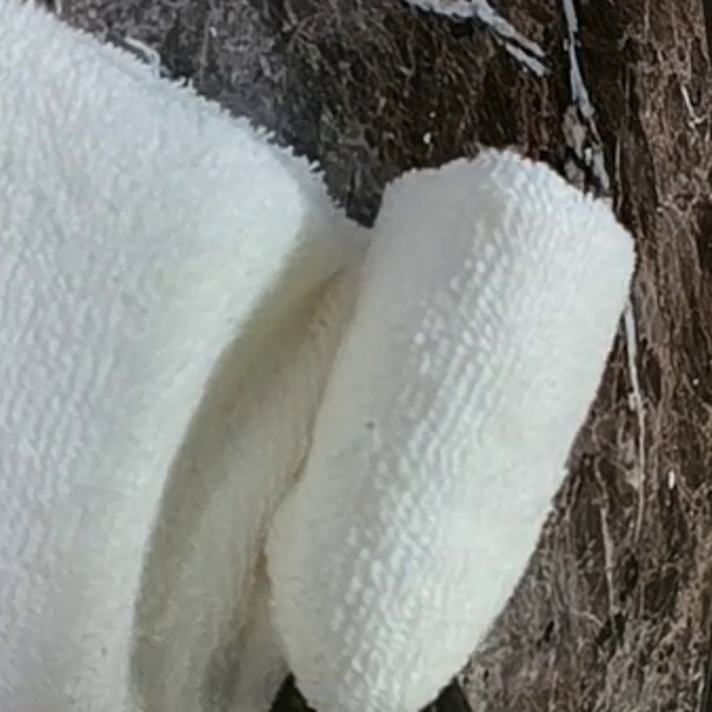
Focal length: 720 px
Hit the cream-white towel located at column 30, row 308 from its left side, as seen in the image: would it move toward the picture's middle? -> Yes
If the hand sits mid-frame, which side of it, left or right, has less room to spare because of the cream-white towel located at column 30, row 308? -> Left
